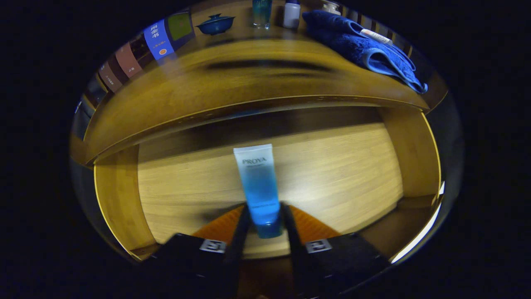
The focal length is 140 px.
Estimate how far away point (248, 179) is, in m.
0.120
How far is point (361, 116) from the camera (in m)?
0.190
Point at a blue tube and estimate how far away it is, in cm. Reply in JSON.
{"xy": [260, 189], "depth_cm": 12.2}
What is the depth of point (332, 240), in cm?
6.1
